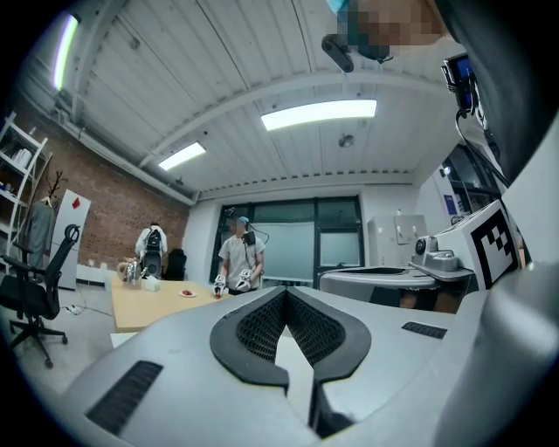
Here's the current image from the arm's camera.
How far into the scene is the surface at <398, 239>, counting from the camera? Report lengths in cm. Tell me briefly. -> The surface at <398, 239> is at a depth of 151.3 cm.
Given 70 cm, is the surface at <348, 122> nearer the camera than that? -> Nope
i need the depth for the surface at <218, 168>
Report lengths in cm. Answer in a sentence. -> In this image, the depth of the surface at <218, 168> is roughly 247.3 cm.
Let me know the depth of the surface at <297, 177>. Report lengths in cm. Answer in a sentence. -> The surface at <297, 177> appears at a camera distance of 270.1 cm.
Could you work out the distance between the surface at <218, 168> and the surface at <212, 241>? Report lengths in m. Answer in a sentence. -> The vector from the surface at <218, 168> to the surface at <212, 241> has a length of 1.812 m.
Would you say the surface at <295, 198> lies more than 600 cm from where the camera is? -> Nope
